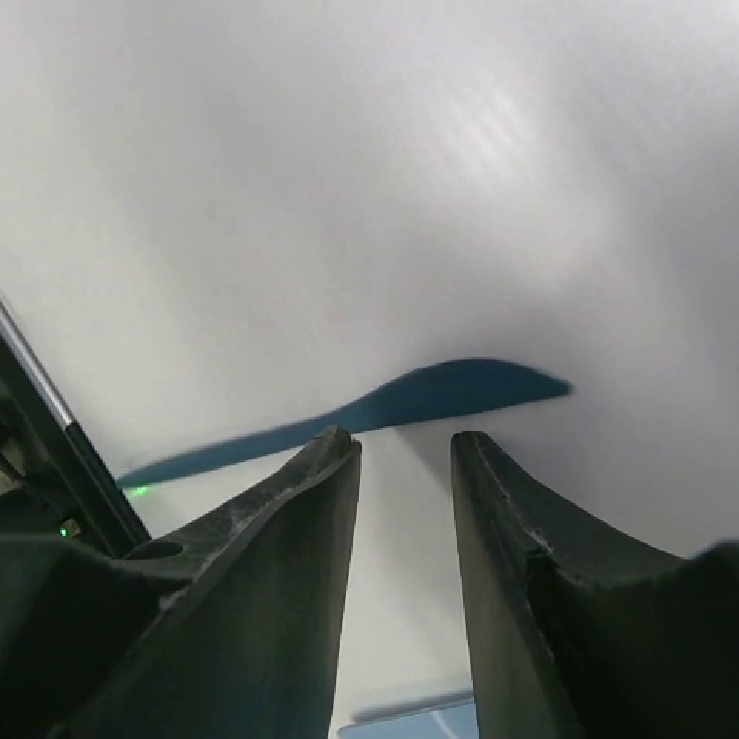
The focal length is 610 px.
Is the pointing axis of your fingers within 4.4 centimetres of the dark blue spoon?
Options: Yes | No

Yes

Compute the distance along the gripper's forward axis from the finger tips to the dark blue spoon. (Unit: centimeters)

0.7 centimetres.

